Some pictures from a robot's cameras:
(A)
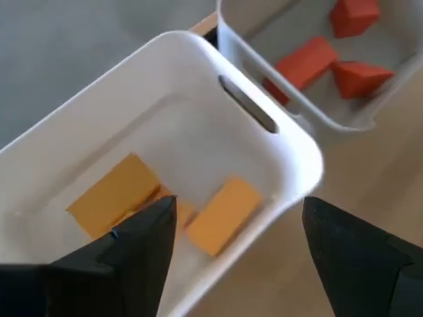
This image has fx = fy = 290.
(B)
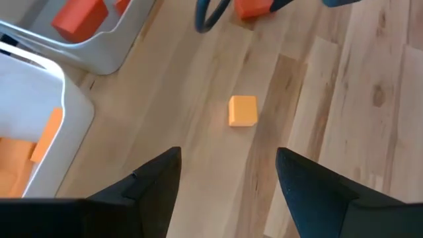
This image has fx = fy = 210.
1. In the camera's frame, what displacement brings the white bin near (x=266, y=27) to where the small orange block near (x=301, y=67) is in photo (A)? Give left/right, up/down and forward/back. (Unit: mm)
23 mm right / 55 mm down / 42 mm back
